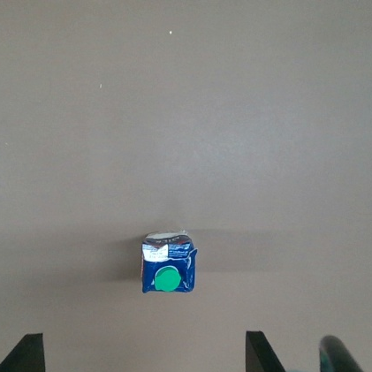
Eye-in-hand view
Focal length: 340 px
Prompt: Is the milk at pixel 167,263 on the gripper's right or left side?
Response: Right

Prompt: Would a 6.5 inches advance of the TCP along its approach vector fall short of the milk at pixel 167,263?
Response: Yes

